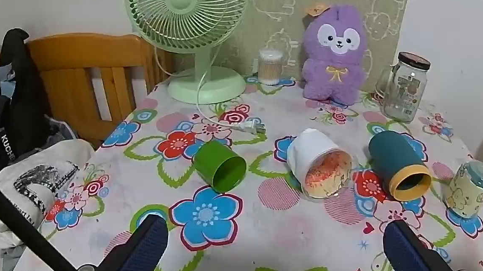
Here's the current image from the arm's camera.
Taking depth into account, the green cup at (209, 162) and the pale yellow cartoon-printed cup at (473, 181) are 35.5 centimetres apart.
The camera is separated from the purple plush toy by 50.1 centimetres.
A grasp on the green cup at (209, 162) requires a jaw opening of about 5.0 centimetres.
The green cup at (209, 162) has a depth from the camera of 30.4 centimetres.
